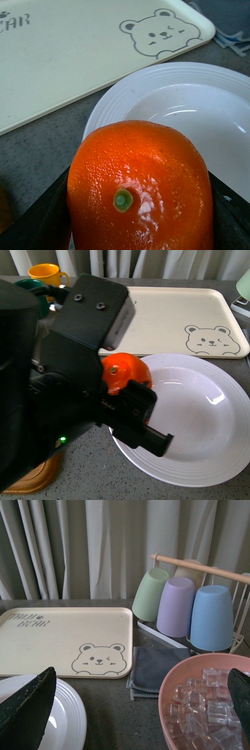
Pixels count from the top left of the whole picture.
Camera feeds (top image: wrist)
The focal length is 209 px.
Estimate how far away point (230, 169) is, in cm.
19.2
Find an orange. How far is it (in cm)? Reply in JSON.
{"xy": [141, 182], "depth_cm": 7.1}
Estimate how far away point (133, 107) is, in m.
0.203
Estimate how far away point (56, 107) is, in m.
0.228
